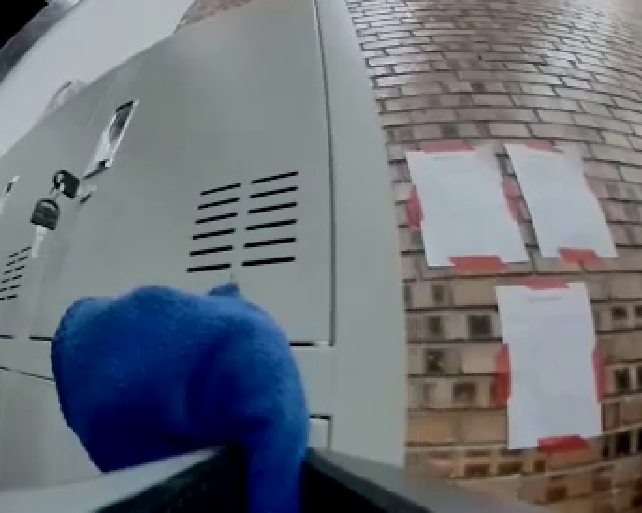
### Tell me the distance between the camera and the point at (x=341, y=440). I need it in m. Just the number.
0.104

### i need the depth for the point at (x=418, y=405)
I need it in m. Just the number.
0.460

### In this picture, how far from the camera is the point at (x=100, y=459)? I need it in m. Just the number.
0.072

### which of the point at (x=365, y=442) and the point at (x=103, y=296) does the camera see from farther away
point at (x=103, y=296)

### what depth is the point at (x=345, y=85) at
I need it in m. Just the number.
0.199

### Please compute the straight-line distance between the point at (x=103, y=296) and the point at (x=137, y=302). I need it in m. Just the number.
0.110

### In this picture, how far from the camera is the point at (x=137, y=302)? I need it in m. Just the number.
0.090

